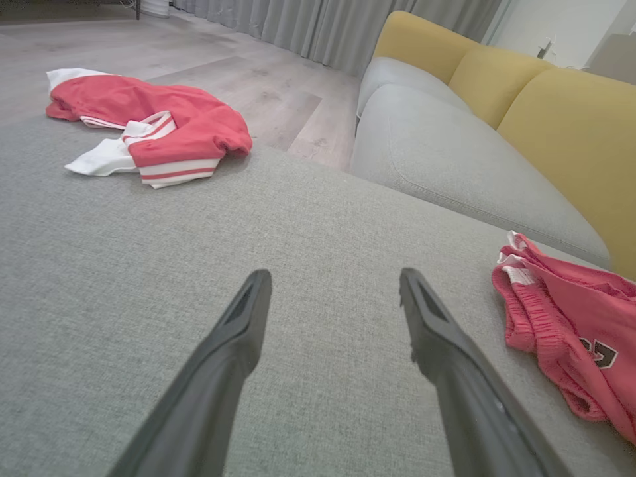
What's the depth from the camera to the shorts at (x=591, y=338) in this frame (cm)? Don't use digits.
Twenty-one centimetres

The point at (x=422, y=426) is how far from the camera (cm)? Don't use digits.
Eighteen centimetres

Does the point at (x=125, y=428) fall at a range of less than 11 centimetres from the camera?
No

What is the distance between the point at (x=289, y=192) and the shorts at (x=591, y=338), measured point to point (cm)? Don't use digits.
Twenty-eight centimetres

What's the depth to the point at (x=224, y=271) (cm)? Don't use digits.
Twenty-two centimetres

